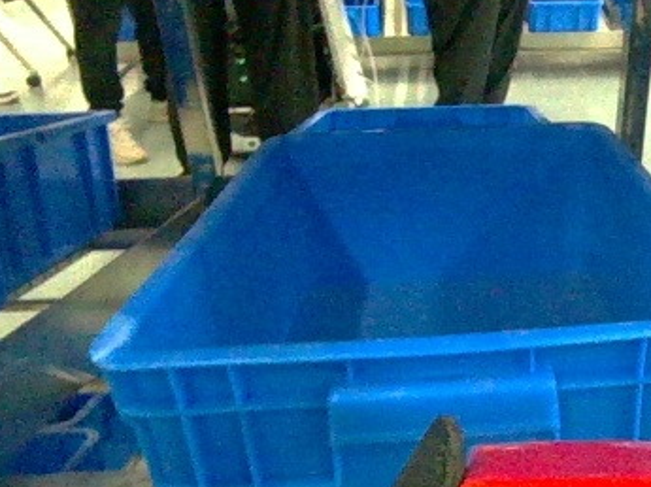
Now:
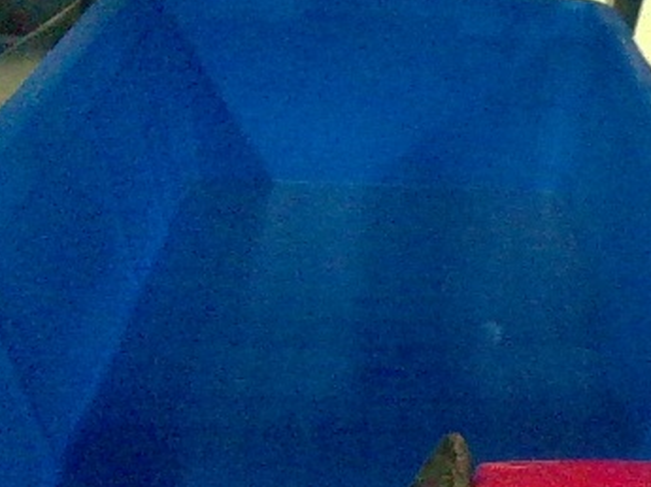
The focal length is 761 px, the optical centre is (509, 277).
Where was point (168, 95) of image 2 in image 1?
[294, 219]
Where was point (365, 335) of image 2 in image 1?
hidden
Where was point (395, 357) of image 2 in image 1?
hidden
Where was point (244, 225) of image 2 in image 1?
[348, 312]
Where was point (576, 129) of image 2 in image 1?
[591, 215]
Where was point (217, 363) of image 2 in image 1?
hidden
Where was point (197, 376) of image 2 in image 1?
hidden
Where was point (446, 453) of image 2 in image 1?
on the gripper
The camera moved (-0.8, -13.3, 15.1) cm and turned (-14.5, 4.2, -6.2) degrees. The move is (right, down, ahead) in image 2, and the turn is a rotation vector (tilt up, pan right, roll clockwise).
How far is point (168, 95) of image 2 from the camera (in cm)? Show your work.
Match in image 1: (294, 219)
Lens distortion: small
Without the rotation = (294, 219) rotated by (14.5, -4.2, 6.2) degrees = (237, -15)
Shift in y = -15 − 95 = -110 px
Pixels from centre = -15 − 277 = -292 px
Depth = (focal length × move down − pixels from centre × move ahead) / shift = (761 × (-13.3) − (-292) × 15.1) / (-110) = (-10121.3 − (-4409.2)) / (-110) = -5712.1 / (-110) = 51.9 cm
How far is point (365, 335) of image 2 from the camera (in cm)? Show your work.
Match in image 1: hidden, so can't triangulate
Estimated depth ≈ 49.9 cm
